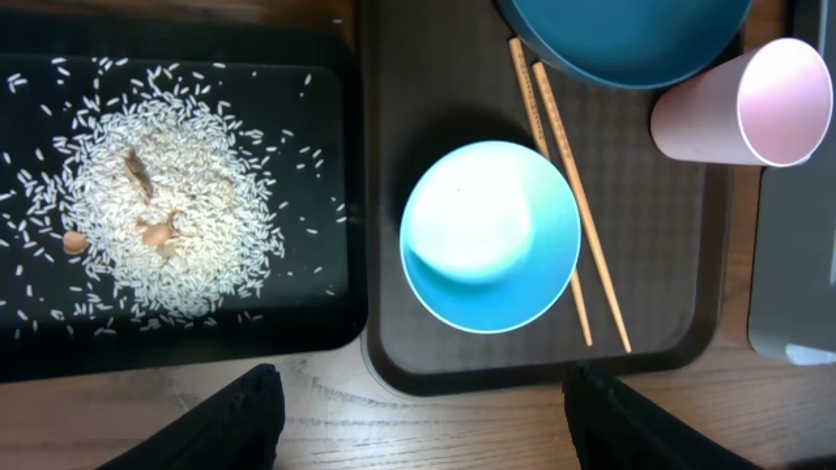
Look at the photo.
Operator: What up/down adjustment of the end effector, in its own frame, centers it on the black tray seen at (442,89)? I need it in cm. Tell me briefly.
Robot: Move the gripper 3.4 cm up.
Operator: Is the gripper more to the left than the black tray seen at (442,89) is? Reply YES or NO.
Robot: YES
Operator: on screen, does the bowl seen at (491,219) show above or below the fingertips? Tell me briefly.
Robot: In the picture, the bowl seen at (491,219) is above the fingertips.
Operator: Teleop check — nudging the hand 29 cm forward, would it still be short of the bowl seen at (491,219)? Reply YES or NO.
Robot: NO
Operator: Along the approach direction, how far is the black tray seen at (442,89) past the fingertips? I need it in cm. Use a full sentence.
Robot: Moving straight along its axis, the tool tip reaches the level of the black tray seen at (442,89) after 24.0 cm.
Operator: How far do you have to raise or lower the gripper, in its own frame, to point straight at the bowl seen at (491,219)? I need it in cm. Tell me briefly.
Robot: Go 5.4 cm down.
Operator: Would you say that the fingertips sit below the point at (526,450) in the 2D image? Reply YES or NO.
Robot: NO.
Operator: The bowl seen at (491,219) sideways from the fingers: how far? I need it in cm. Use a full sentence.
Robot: Laterally, the bowl seen at (491,219) lies away from the gripper tips by 5.2 cm right.
